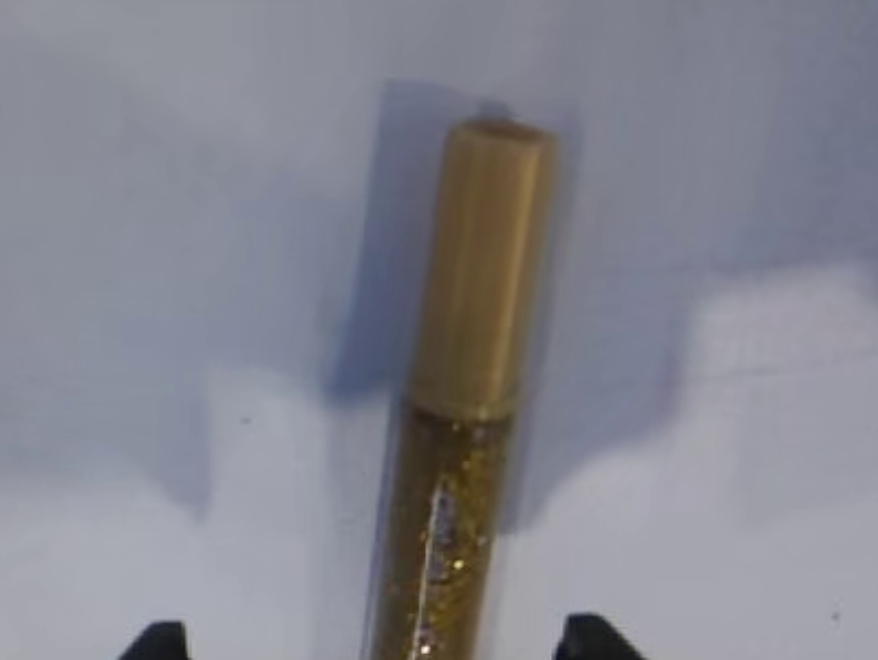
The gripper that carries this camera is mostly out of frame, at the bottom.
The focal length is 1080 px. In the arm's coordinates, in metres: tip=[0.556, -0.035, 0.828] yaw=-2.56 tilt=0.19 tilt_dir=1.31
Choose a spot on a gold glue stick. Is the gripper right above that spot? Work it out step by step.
Gold glue stick: at (497, 164)
Going straight down, the gripper lands at: (387, 537)
Gap right in the image ≈ 0.011 m
Gap up in the image ≈ 0.048 m
Image right, in the arm's axes = (cos(yaw), sin(yaw)) = (cos(-2.56), sin(-2.56)) = (-0.836, -0.549)
Image up, in the arm's axes = (-sin(yaw), cos(yaw)) = (0.549, -0.836)
Move = gap right × image right + gap up × image up = 0.011 × (-0.836, -0.549) + 0.048 × (0.549, -0.836) = (0.017, -0.046) m
New position = tip + move = (0.556, -0.035) + (0.017, -0.046) = (0.573, -0.081) m
Length of the move = √(0.017² + (-0.046)²) = 0.049 m
Lined up (within 0.02 m)? 0.049 ≥ 0.02, so no
